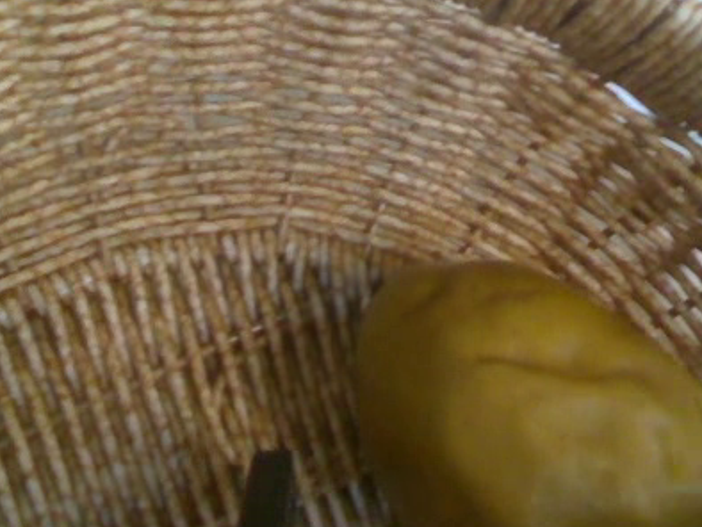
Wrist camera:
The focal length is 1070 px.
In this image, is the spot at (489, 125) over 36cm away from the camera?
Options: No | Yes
No
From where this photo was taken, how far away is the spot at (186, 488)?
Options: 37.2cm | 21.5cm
21.5cm
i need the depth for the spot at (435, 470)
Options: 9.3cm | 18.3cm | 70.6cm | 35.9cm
18.3cm
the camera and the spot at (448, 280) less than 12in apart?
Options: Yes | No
Yes
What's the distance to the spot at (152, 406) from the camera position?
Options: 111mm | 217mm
217mm
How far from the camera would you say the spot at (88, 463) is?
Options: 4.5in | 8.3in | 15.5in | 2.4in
8.3in
